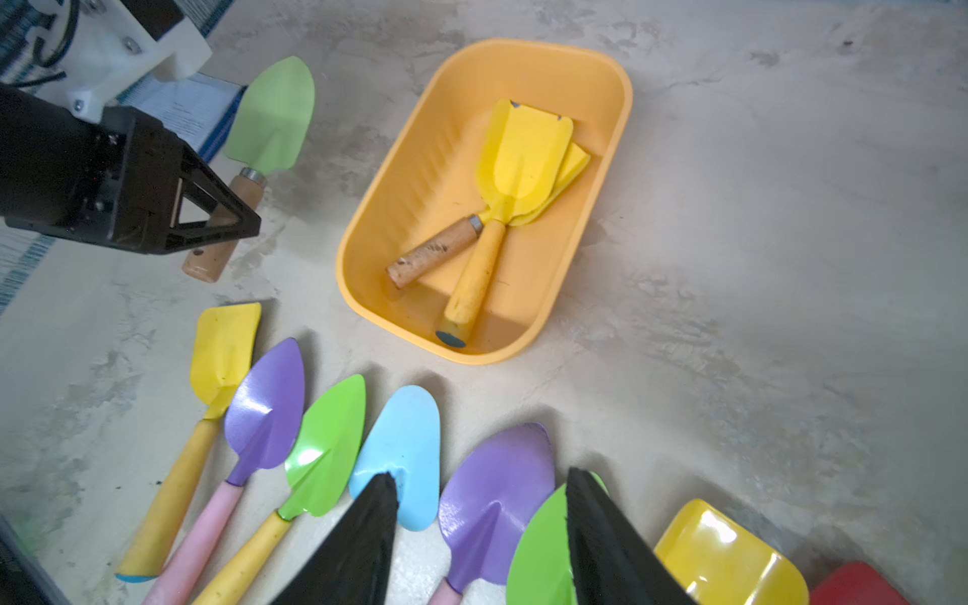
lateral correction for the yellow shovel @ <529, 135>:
Right
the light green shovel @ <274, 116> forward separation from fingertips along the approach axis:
27.1 centimeters
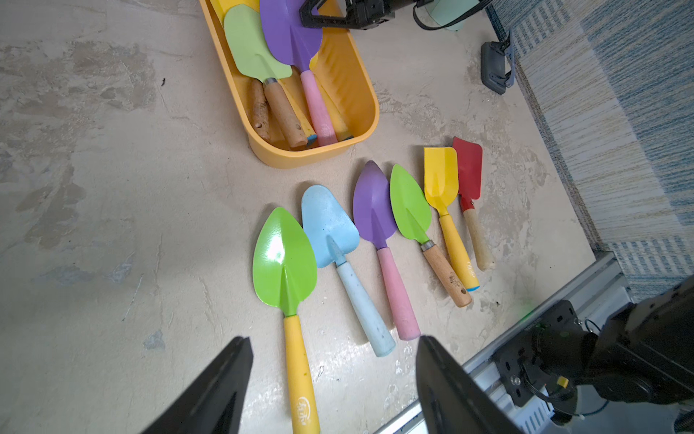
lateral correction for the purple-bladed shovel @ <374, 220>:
Right
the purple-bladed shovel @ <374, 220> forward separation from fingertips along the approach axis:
22.4 centimeters
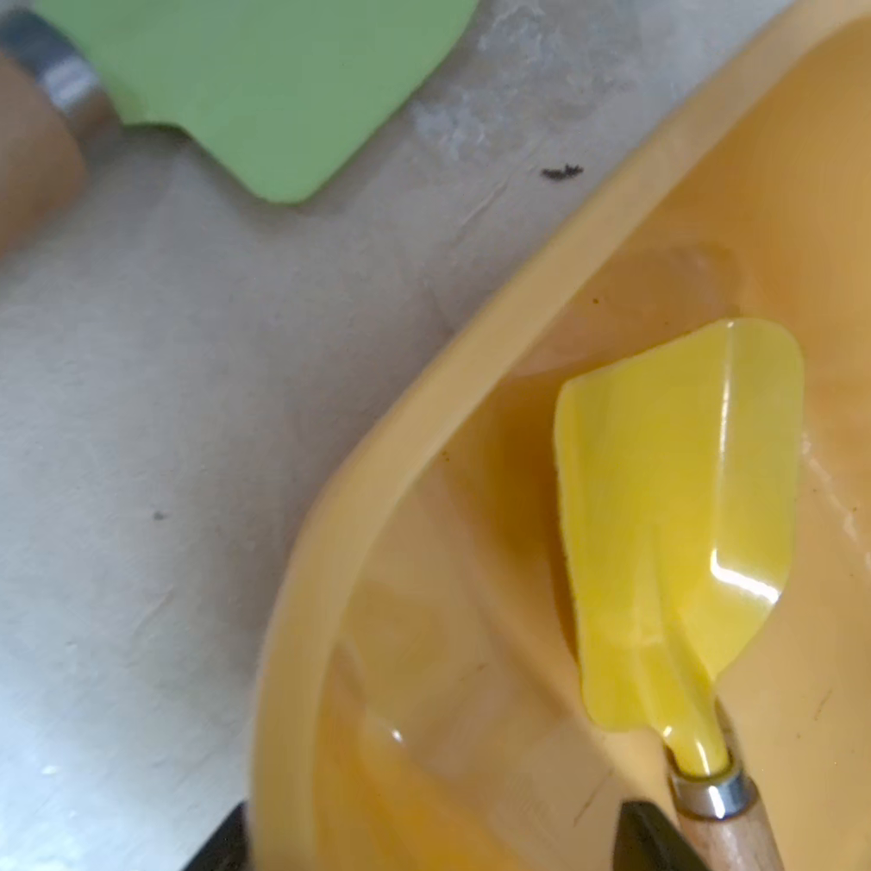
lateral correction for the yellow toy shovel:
Right
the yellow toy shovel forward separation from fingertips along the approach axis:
5.4 centimeters
